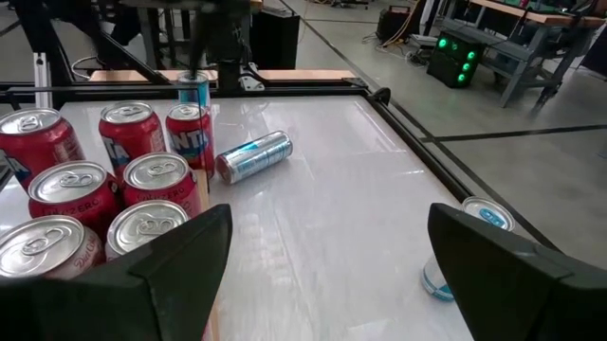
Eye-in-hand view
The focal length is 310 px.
Question: If the silver can @ <248, 159> slides right in the image, does the sideways gap between it and the red can @ <129, 123> get smaller?
(1) yes
(2) no
Answer: 2

Question: If this photo were rotated a quarter turn clockwise, would the silver can @ <248, 159> end up above or below the red can @ <129, 123>?
(1) below
(2) above
Answer: 1

Question: From which side should air be blown at the cylindrical blue-tabbed aluminium can @ <191, 96> to move it toward the photo's middle, right or left?
(1) right
(2) left
Answer: 2

Question: Which side of the photo, top or bottom, should a crop start from so that the cylindrical blue-tabbed aluminium can @ <191, 96> disappears before the silver can @ <248, 159>?
(1) bottom
(2) top
Answer: 2

